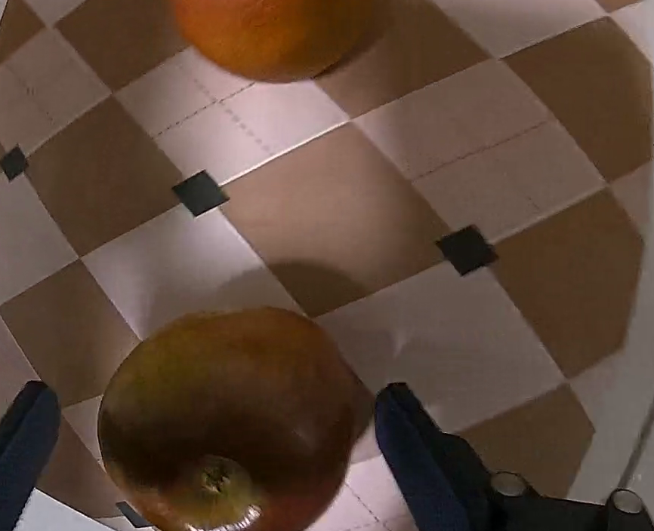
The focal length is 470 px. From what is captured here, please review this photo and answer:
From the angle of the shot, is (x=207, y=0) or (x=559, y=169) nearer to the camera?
(x=207, y=0)

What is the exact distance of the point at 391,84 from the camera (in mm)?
132

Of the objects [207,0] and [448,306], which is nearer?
[207,0]

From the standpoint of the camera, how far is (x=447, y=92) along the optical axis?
13.0 cm

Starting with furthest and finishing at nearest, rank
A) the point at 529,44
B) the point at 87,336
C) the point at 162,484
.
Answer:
the point at 87,336, the point at 529,44, the point at 162,484

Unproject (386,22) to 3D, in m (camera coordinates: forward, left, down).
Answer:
(0.131, -0.022, -0.075)

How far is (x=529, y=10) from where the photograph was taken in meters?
0.125

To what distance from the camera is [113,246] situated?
0.144 meters

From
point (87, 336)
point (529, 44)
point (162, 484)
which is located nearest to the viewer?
point (162, 484)

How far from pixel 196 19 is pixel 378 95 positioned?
59mm

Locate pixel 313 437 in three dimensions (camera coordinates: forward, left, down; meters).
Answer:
(0.090, 0.002, 0.035)

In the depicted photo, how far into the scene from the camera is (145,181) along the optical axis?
0.466ft

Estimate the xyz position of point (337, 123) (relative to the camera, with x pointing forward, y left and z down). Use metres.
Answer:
(0.134, -0.004, -0.042)

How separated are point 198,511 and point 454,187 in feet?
0.350

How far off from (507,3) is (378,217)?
0.084 meters

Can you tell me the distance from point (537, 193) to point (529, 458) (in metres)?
0.080

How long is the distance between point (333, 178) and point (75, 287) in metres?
0.096

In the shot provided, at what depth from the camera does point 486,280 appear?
0.131 m

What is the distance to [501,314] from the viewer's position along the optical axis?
0.131m

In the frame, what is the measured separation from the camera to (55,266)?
0.147 metres

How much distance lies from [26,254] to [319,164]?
0.374 feet

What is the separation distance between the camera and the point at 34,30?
147mm

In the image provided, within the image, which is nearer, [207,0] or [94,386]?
[207,0]
